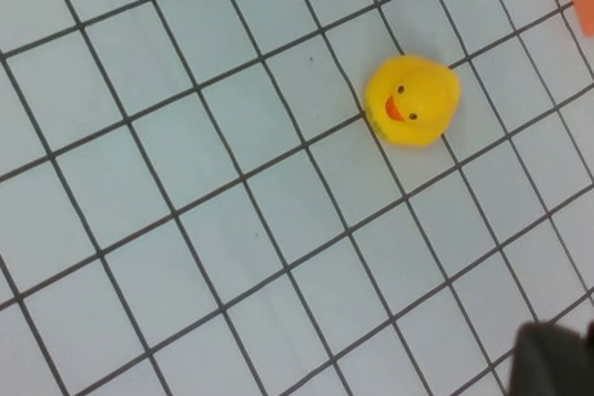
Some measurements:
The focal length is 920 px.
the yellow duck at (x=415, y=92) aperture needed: 4cm
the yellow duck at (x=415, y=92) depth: 45cm
